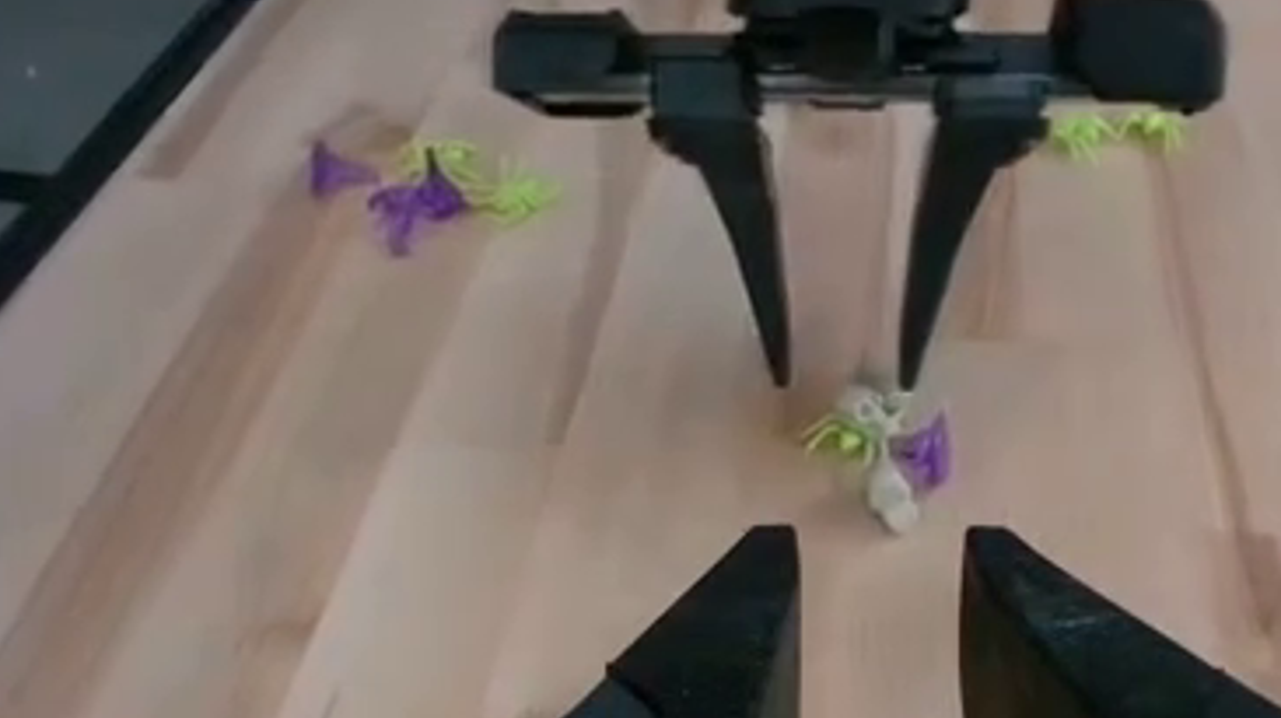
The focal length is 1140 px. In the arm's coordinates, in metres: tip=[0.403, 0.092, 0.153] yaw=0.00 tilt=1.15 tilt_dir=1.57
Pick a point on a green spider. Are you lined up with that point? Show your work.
Green spider: pixel (1086, 131)
Where the gripper would land, going straight down: below the picture
Offset right in the picture ≈ 0.098 m
Offset up in the picture ≈ 0.310 m
Picture right, in the arm's axes = (cos(yaw), sin(yaw)) = (cos(0.00), sin(0.00)) = (1.000, 0.000)
Picture up, in the arm's axes = (-sin(yaw), cos(yaw)) = (0.000, 1.000)
Move = offset right * picture right + offset up * picture up = 0.098 * (1.000, 0.000) + 0.310 * (0.000, 1.000) = (0.098, 0.310) m
Target = tip + move = (0.403, 0.092) + (0.098, 0.310) = (0.501, 0.402) m
Length of the move = sqrt(0.098^2 + 0.310^2) = 0.325 m
Lined up (within 0.02 m)? 0.325 >= 0.02, so no
